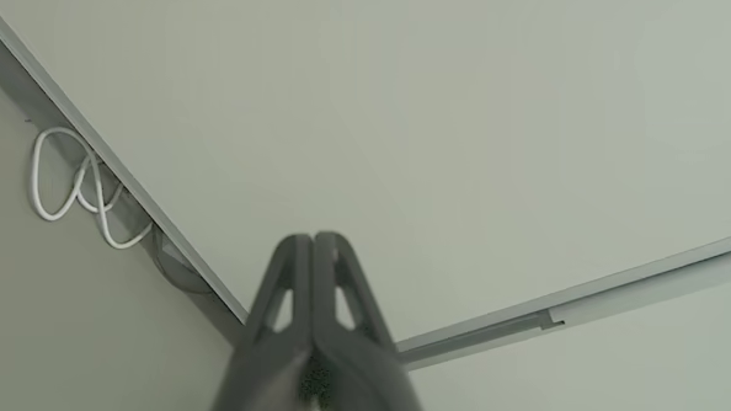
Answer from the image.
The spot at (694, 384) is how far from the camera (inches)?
38.4 in
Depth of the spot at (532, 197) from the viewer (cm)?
79.4 cm
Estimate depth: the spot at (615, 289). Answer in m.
0.889 m
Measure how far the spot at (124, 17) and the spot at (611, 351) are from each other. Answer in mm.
836 mm
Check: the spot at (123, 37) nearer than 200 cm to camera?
yes
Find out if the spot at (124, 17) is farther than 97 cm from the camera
no
